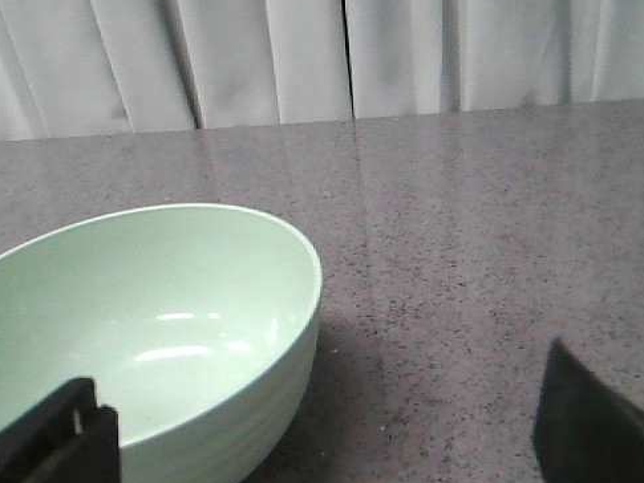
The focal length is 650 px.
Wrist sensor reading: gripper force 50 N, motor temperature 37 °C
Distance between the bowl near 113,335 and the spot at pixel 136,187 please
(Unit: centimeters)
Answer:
31.4
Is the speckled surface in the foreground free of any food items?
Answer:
Yes, no food is visible on the speckled surface.
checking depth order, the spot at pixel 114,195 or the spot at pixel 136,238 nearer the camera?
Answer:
spot at pixel 136,238
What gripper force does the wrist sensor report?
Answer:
50 N
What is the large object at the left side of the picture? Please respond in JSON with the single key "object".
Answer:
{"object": "bowl"}
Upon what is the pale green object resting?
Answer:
On the speckled surface
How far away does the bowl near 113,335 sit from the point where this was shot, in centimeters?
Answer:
39.4
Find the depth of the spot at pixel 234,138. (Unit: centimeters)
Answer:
77.3
